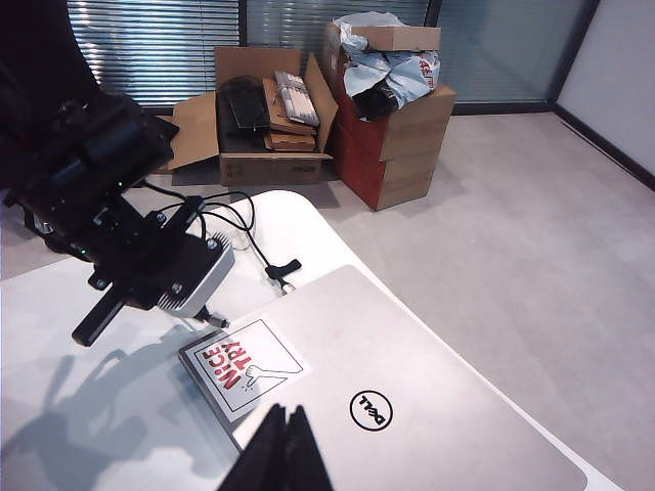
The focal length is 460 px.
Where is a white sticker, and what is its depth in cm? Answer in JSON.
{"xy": [249, 362], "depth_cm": 45.5}
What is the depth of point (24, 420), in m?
0.404
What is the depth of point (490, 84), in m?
2.654
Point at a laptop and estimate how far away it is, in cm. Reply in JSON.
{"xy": [403, 416], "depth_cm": 43.0}
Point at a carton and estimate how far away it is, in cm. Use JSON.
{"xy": [197, 143], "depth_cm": 189.5}
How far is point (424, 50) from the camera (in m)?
1.587
